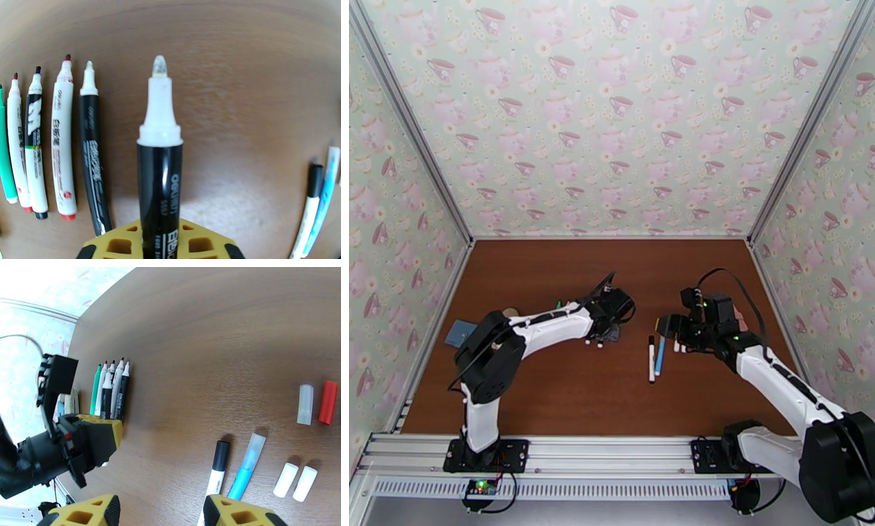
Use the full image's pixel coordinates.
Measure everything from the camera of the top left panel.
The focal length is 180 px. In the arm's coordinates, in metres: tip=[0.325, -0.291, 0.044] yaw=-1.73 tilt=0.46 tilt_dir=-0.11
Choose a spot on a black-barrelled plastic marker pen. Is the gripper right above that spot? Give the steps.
Black-barrelled plastic marker pen: at (160, 170)
Going straight down, the gripper lands at: (166, 223)
Gap right in the picture ≈ -0.003 m
Gap up in the picture ≈ 0.038 m
Picture right, in the arm's axes = (cos(yaw), sin(yaw)) = (cos(-1.73), sin(-1.73)) = (-0.159, -0.987)
Picture up, in the arm's axes = (-sin(yaw), cos(yaw)) = (0.987, -0.159)
Move = gap right × picture right + gap up × picture up = -0.003 × (-0.159, -0.987) + 0.038 × (0.987, -0.159) = (0.038, -0.003) m
New position = tip + move = (0.325, -0.291) + (0.038, -0.003) = (0.363, -0.294) m
Distance to move = √(0.038² + (-0.003)²) = 0.038 m
Lined up (within 0.02 m)? 0.038 ≥ 0.02, so no
